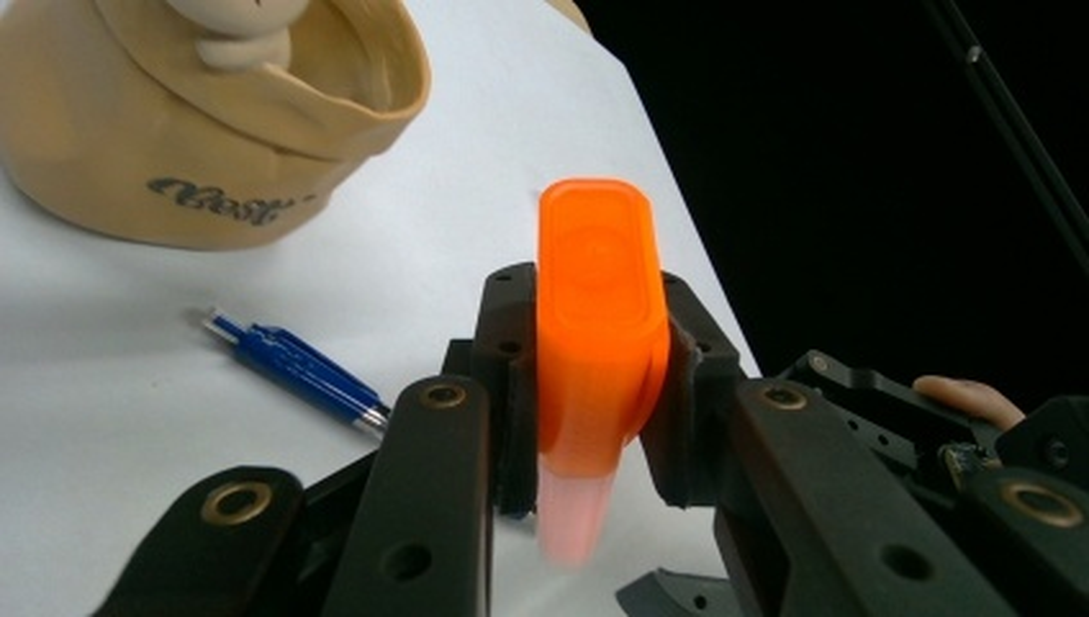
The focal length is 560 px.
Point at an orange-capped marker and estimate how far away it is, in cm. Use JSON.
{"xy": [602, 314], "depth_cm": 8.1}
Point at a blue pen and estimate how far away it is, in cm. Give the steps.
Position in the image: (273, 353)
Opposite edges: (288, 386), (310, 348)
Size in the image = √((310 - 288)² + (386 - 348)²) = 44 px
Real size ≈ 1.3 cm
Depth = focal length × real size / size in the image = 560 × 1.3 / 44 = 16.5 cm
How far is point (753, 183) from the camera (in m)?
1.020
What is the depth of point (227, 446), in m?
0.154
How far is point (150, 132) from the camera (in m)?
0.122
